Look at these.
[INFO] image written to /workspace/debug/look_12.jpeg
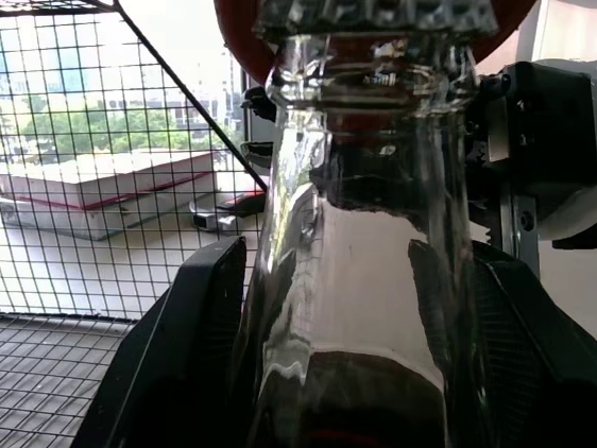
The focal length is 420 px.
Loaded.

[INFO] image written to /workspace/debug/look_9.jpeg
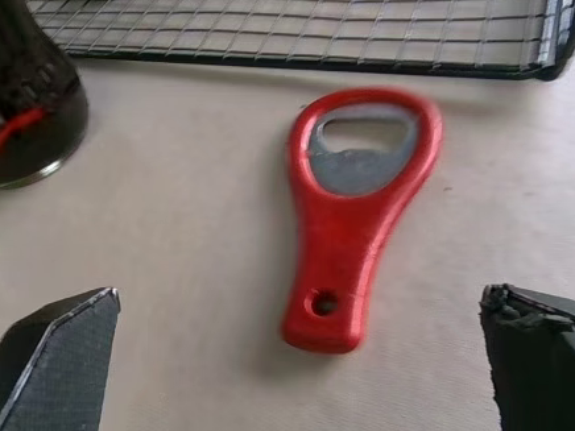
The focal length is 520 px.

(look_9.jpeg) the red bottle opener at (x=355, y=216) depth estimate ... 15 centimeters
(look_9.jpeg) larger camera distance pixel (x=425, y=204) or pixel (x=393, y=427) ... pixel (x=425, y=204)
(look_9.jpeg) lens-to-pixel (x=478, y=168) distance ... 16 centimeters
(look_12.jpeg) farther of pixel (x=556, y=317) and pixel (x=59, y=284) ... pixel (x=59, y=284)
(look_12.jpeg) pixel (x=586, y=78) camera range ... 14 centimeters
